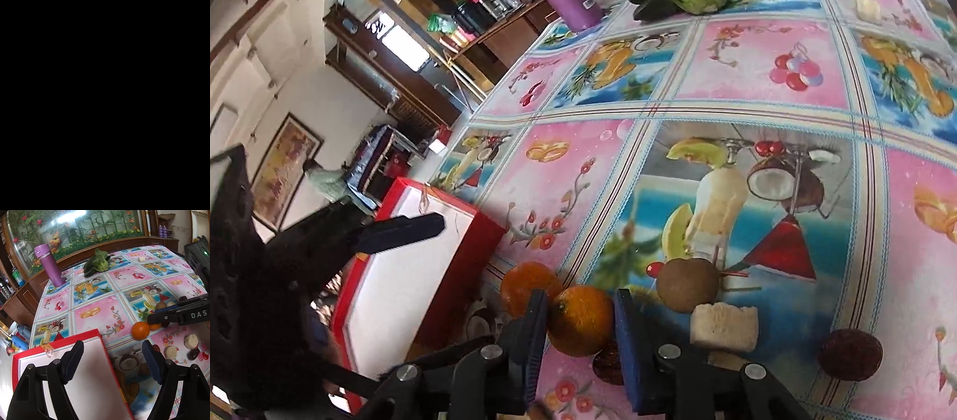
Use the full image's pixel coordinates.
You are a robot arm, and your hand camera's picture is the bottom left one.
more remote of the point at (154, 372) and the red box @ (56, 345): The red box @ (56, 345).
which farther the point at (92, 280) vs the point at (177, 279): The point at (92, 280).
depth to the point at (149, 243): 42.5 in.
